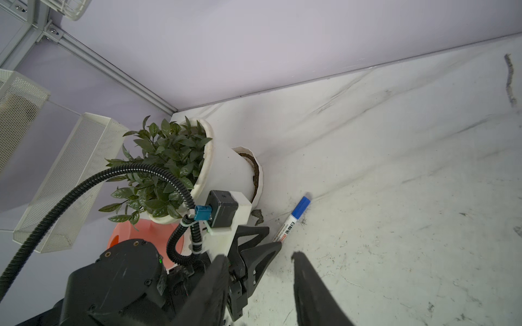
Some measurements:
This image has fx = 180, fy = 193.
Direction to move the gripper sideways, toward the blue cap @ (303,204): right.
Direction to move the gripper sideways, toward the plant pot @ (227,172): left.
